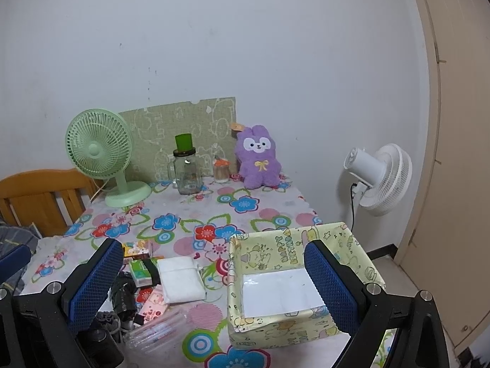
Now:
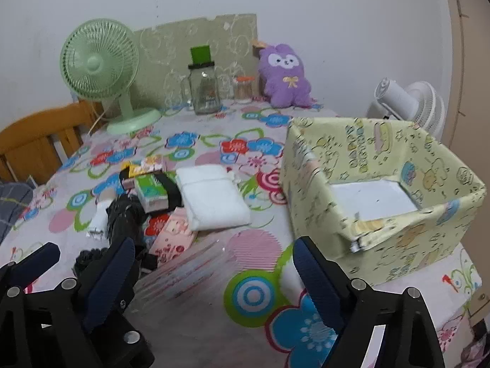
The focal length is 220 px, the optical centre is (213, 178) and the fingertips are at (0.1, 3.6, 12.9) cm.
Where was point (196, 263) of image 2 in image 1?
[167, 323]
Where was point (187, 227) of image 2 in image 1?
[163, 300]
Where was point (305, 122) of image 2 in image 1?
[243, 237]
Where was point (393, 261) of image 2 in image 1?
[282, 335]
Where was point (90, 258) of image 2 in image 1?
[104, 317]
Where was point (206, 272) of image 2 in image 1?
[172, 329]
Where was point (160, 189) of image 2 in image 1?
[146, 273]
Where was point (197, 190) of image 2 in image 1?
[170, 277]
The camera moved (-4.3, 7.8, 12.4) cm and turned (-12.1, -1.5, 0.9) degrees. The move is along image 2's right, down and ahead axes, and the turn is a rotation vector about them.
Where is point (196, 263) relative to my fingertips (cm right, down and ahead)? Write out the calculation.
Same point in image 1: (167, 323)
Lens distortion: too large to triangulate
Depth ≈ 18.2 cm
Right of the camera ≈ -1.5 cm
Down from the camera ≈ 7.4 cm
Offset = (right, down, depth) - fingertips = (-1.5, 7.4, 18.2) - (0.1, 3.6, 12.9) = (-1.6, 3.8, 5.3) cm
Between the fingers? no
